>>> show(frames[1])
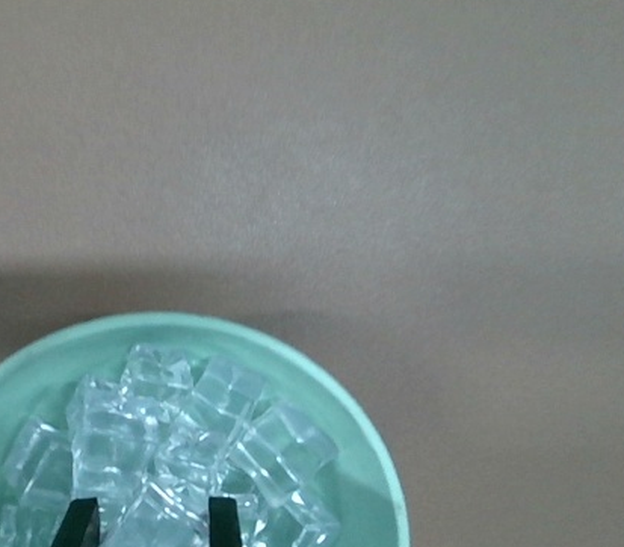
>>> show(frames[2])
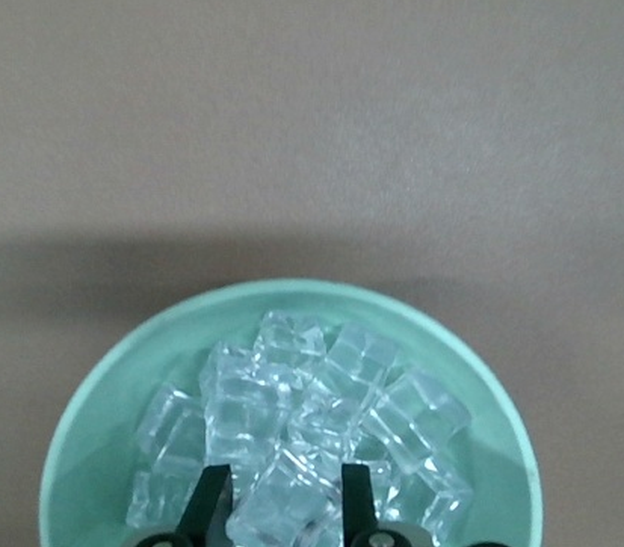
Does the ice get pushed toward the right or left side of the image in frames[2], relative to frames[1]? right
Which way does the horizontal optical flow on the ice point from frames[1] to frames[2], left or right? right
